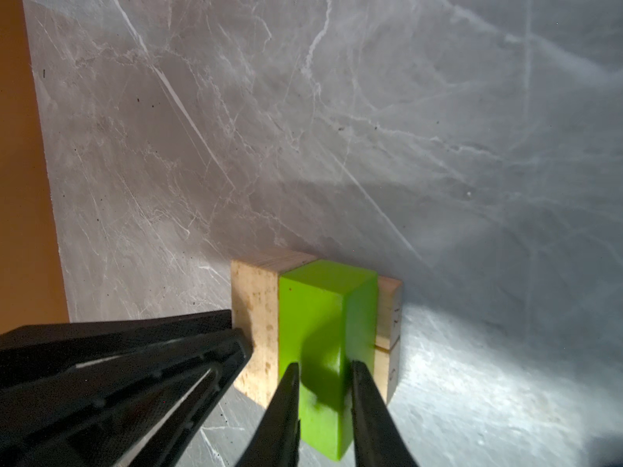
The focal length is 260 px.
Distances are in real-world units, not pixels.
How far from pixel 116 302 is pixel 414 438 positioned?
368mm

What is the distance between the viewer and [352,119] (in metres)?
0.122

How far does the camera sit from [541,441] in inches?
3.68

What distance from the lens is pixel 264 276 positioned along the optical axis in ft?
0.350

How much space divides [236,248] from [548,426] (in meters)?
0.176

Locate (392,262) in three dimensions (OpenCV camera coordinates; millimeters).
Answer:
(38, 12, 119)

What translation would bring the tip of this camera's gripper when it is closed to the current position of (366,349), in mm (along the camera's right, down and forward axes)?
(18, -5, 9)

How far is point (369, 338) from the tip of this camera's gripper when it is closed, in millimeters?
24

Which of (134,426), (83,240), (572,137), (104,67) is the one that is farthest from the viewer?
(83,240)

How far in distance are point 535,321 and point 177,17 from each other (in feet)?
0.894

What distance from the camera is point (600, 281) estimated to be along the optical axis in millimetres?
78

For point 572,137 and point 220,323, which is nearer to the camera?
point 572,137

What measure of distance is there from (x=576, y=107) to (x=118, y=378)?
0.163 m

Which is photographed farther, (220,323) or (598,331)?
(220,323)

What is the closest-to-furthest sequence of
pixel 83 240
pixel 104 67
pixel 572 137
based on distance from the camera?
pixel 572 137
pixel 104 67
pixel 83 240

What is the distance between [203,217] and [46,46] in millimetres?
425

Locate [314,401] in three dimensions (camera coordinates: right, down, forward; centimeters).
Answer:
(0.1, 5.8, 9.9)

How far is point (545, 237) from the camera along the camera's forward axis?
3.34 inches

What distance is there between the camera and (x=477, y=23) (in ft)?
0.289

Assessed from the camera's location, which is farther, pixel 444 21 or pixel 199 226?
pixel 199 226

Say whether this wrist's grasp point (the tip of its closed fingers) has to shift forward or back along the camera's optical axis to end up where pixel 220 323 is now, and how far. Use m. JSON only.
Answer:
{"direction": "forward", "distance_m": 0.030}

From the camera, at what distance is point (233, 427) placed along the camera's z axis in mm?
219

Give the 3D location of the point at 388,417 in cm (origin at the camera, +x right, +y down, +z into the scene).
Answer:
(2.0, 4.4, 6.8)

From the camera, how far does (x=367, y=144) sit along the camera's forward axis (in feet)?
0.391

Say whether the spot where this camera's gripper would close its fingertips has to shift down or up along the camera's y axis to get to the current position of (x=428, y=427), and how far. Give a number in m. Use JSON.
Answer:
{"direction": "down", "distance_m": 0.035}

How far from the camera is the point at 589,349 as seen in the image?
0.269 feet

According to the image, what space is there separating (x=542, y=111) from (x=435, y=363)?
0.099 metres
